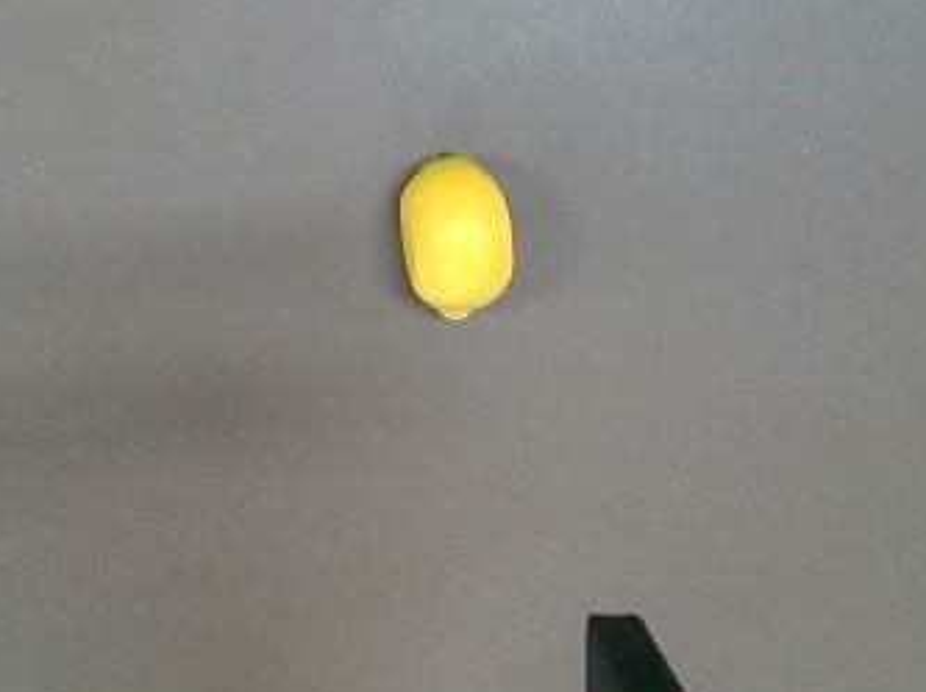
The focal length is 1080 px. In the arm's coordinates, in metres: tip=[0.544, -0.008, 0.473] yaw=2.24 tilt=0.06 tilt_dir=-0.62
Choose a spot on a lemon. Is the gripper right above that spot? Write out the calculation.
Lemon: at (454, 207)
Going straight down, the gripper lands at: (357, 242)
Gap right in the picture ≈ 0.053 m
Gap up in the picture ≈ 0.025 m
Picture right, in the arm's axes = (cos(yaw), sin(yaw)) = (cos(2.24), sin(2.24)) = (-0.620, 0.784)
Picture up, in the arm's axes = (-sin(yaw), cos(yaw)) = (-0.784, -0.620)
Move = gap right × picture right + gap up × picture up = 0.053 × (-0.620, 0.784) + 0.025 × (-0.784, -0.620) = (-0.052, 0.026) m
Target = tip + move = (0.544, -0.008) + (-0.052, 0.026) = (0.492, 0.018) m
Length of the move = √((-0.052)² + 0.026²) = 0.058 m
Lined up (within 0.02 m)? 0.058 ≥ 0.02, so no
